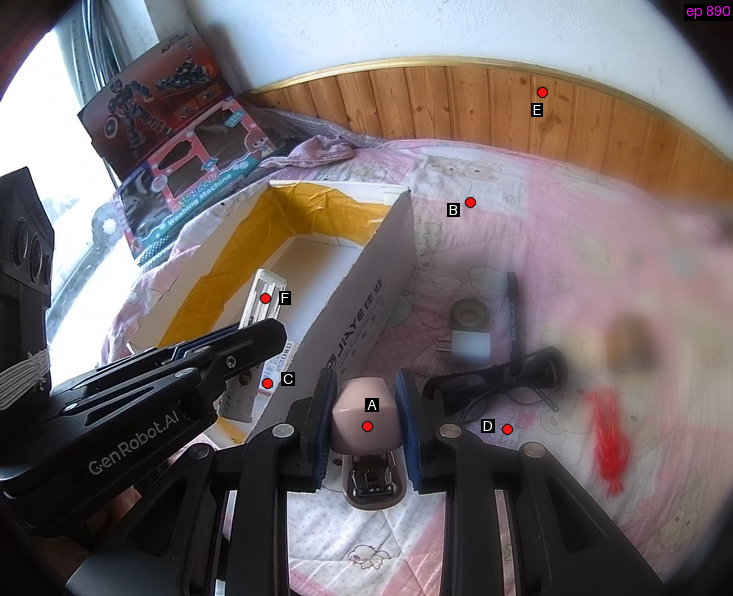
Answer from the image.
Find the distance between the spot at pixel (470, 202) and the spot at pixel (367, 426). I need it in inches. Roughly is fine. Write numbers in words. Eighteen inches.
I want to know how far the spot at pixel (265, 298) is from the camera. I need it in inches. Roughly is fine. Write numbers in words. Six inches.
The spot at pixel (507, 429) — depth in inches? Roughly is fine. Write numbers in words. Nine inches.
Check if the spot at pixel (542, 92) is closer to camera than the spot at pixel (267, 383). No.
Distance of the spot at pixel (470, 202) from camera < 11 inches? No.
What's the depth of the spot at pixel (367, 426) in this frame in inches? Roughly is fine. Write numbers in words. Three inches.
